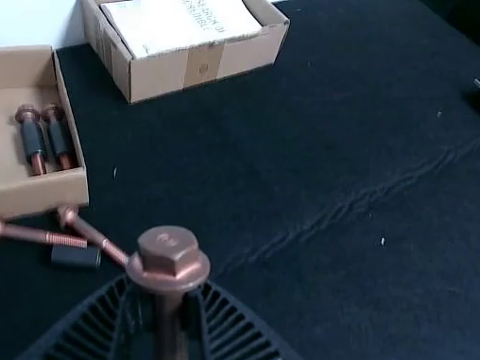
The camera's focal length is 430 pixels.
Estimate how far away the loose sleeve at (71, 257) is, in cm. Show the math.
True size: about 3.4 cm
Edge pixels: (51, 257), (100, 257)
Size in the image = 100 - 51 = 49 px
Distance = focal length * true size / size in the image = 430 * 3.4 / 49 = 29.8 cm
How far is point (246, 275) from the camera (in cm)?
33.4
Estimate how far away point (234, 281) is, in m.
0.330
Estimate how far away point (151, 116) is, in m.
0.412
